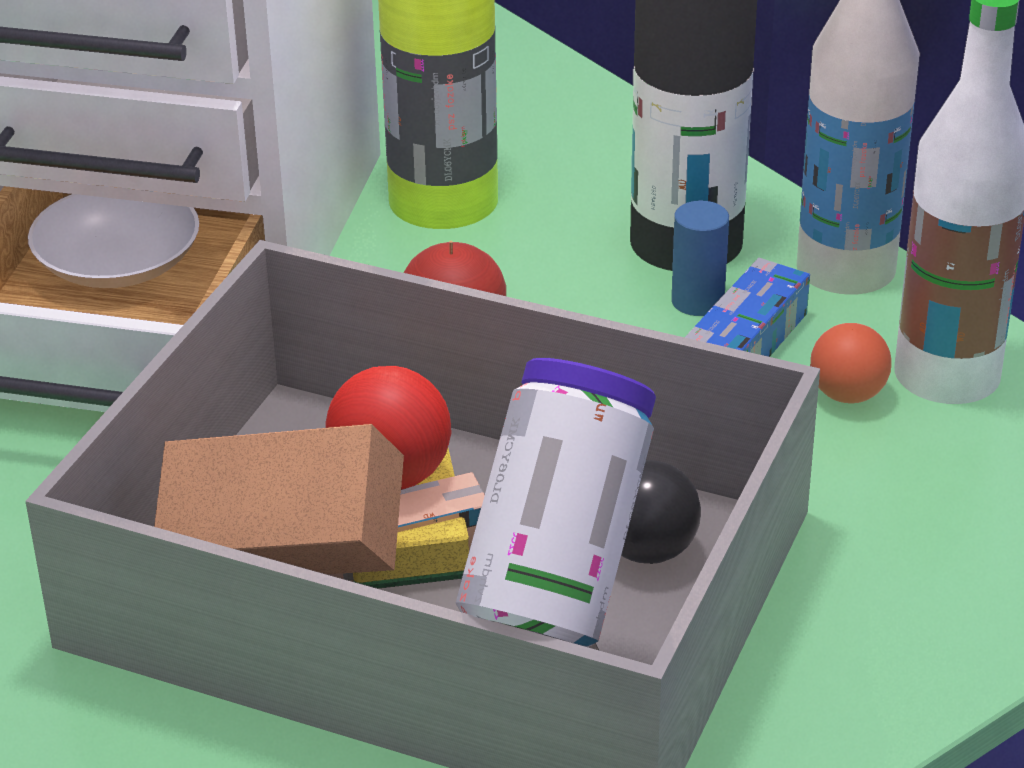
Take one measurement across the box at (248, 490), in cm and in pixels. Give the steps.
Real span ≈ 14.8 cm
Edges: (160, 483), (399, 503)
Apparent span = sqrt((399 - 160)^2 + (503 - 483)^2) = 240 px
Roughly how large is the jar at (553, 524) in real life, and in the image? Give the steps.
Real span ≈ 15.1 cm
Edges: (525, 629), (595, 367)
Apparent span = sqrt((595 - 525)^2 + (629 - 367)^2) = 271 px
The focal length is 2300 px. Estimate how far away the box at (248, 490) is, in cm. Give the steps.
Distance from the camera = focal length * real span / apparent span = 2300 * 14.8 / 240 = 141.8 cm
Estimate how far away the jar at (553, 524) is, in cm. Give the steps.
Distance from the camera = focal length * real span / apparent span = 2300 * 15.1 / 271 = 128.2 cm
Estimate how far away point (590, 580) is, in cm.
127.4
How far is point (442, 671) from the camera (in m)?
1.305
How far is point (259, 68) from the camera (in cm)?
157.7
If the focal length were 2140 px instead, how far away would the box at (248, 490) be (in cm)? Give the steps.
Distance from the camera = focal length * real span / apparent span = 2140 * 14.8 / 240 = 132.0 cm
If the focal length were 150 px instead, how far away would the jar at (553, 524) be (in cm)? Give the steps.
Distance from the camera = focal length * real span / apparent span = 150 * 15.1 / 271 = 8.4 cm
